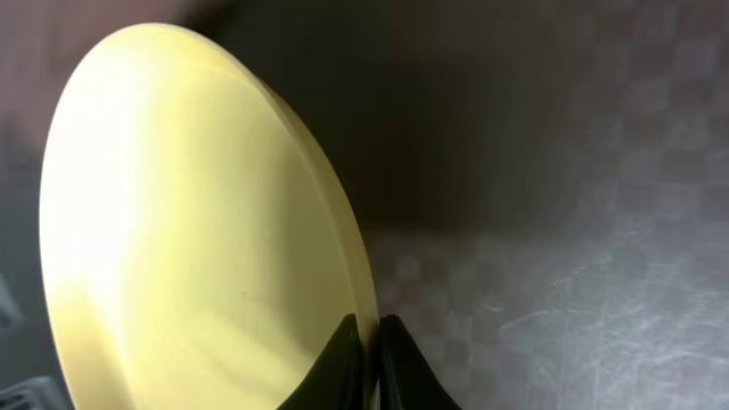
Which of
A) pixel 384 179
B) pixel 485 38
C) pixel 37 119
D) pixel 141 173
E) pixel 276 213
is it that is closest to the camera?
pixel 276 213

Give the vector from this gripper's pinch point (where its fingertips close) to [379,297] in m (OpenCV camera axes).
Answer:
(0.007, 0.013, 0.091)

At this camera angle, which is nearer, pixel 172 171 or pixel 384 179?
pixel 172 171

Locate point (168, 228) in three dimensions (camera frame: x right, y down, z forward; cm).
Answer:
(-7.0, 0.8, 13.0)

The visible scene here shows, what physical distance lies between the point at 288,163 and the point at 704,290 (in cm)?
15.3

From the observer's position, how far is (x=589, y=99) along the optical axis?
0.466ft

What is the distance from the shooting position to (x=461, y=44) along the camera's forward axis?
15.9 cm

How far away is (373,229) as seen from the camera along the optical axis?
0.184 metres

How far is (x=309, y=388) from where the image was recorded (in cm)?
6.0

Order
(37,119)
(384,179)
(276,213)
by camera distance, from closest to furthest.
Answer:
(276,213) → (384,179) → (37,119)

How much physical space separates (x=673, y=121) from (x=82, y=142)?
0.701ft

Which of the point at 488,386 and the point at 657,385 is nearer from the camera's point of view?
the point at 657,385

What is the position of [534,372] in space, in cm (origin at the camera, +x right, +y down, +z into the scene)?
(7.3, 7.3, 15.9)

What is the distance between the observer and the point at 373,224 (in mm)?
184

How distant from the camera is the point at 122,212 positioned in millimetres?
137

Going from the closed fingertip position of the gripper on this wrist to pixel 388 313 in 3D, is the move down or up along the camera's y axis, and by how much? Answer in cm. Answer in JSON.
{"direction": "down", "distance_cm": 2.0}

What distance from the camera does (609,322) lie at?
146mm

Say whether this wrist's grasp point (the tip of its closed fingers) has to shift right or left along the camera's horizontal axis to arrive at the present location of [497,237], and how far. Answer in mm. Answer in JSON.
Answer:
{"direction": "right", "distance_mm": 57}

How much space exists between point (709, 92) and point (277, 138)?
14.7 centimetres

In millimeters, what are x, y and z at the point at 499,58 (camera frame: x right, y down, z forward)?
(55, -61, 154)

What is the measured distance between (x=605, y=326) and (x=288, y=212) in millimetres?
133

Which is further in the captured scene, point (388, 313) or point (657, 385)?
point (388, 313)

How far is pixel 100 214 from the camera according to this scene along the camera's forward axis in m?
0.140

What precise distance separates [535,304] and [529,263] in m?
0.018

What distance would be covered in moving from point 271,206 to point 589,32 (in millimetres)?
135

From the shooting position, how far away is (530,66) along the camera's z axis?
0.149m

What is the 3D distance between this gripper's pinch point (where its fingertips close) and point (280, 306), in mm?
28
